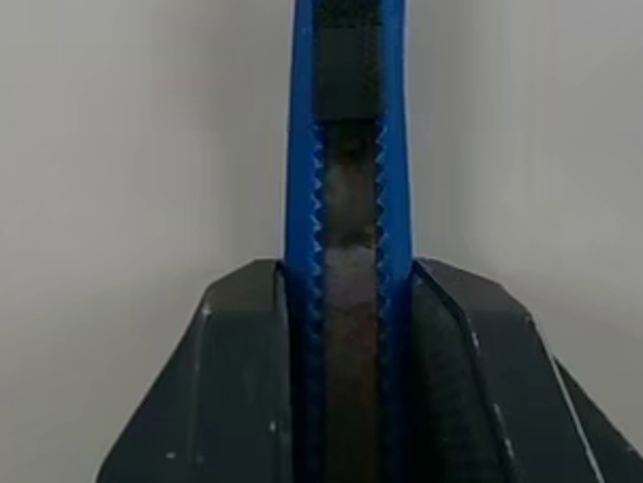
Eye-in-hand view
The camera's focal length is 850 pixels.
> What's the depth to the spot at (402,304)?
(A) 2.0 cm
(B) 8.7 cm
(C) 4.2 cm
(D) 1.0 cm
(B) 8.7 cm
> What's the distance to the blue cutter at (344,216) from the camera position?
(A) 2.1 cm
(B) 19.4 cm
(C) 4.4 cm
(D) 9.3 cm
(D) 9.3 cm
> Range to the spot at (492,56)?
(A) 6.8 cm
(B) 11.5 cm
(B) 11.5 cm
> Find the distance between the spot at (582,398) and the camera.
(A) 7.2 cm
(B) 1.7 cm
(C) 3.5 cm
(A) 7.2 cm
> Tell me the distance from the viewpoint to the spot at (186,471).
(A) 10.1 cm
(B) 6.1 cm
(B) 6.1 cm
> Depth check: is the spot at (509,150) in front of the spot at (325,385) from the camera's point of view?
(A) Yes
(B) No
(B) No
> Find the real distance, not the image one, between the spot at (582,398) and the blue cutter at (344,216).
(A) 6.3 cm
(B) 12.0 cm
(C) 3.3 cm
(D) 1.7 cm
(C) 3.3 cm
> Straight-line distance, the spot at (509,150) to the spot at (402,304)?
(A) 1.5 cm
(B) 2.4 cm
(C) 3.6 cm
(C) 3.6 cm
